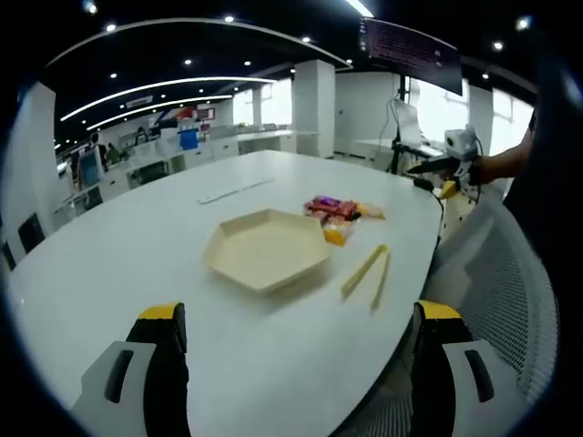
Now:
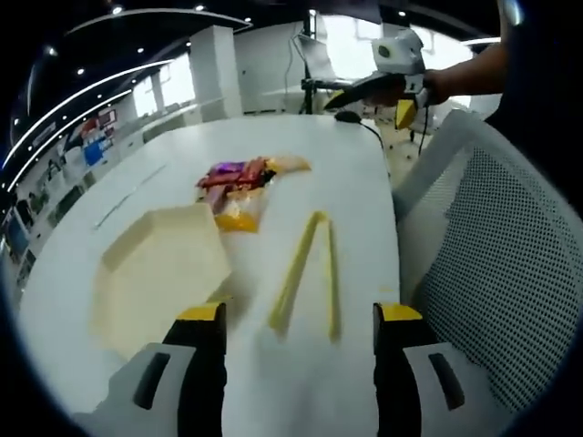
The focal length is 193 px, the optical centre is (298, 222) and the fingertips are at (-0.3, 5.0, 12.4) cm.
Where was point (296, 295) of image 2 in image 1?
[358, 284]
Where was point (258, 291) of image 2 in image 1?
[335, 275]
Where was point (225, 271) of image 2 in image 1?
[324, 256]
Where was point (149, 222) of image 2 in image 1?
[266, 216]
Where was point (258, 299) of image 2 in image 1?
[335, 278]
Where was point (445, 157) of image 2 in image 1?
[474, 226]
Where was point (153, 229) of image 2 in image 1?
[267, 222]
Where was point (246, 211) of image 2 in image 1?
[339, 232]
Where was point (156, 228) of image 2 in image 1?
[270, 221]
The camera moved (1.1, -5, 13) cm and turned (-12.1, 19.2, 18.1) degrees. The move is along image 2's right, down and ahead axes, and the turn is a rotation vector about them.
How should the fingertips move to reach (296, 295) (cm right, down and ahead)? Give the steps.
Same point in image 1: (358, 284)
Lens distortion: small
With the camera's turn undone = (358, 284) rotated by (12.1, -19.2, -18.1) degrees = (300, 230)
Parallax in y = 230 − 295 = -65 px
Pixels from centre = 230 − 222 = 8 px
Depth = (focal length × move down − pixels from centre × move ahead) ÷ parallax = (193 × (-5) − 8 × 13) ÷ (-65) = (-965 − 104) ÷ (-65) = -1069 ÷ (-65) = 16.4 cm
Right of the camera ≈ -0.1 cm
Down from the camera ≈ 6.6 cm
From the fingertips = (right, down, depth) − fingertips = (-0.1, 6.6, 16.4) − (-0.3, 5.0, 12.4) = (0.2, 1.6, 4.0) cm
Would closing now pinch that exact spot? no
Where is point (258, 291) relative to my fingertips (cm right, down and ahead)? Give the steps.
Same point in image 1: (335, 275)
Lens distortion: small
With the camera's turn undone = (335, 275) rotated by (12.1, -19.2, -18.1) degrees = (278, 229)
Parallax in y = 229 − 291 = -62 px
Pixels from centre = 229 − 222 = 7 px
Depth = (focal length × move down − pixels from centre × move ahead) ÷ parallax = (193 × (-5) − 7 × 13) ÷ (-62) = (-965 − 91) ÷ (-62) = -1056 ÷ (-62) = 17.0 cm
Right of the camera ≈ -3.8 cm
Down from the camera ≈ 6.6 cm
From the fingertips = (right, down, depth) − fingertips = (-3.8, 6.6, 17.0) − (-0.3, 5.0, 12.4) = (-3.5, 1.6, 4.6) cm
Would closing now pinch that exact spot? no
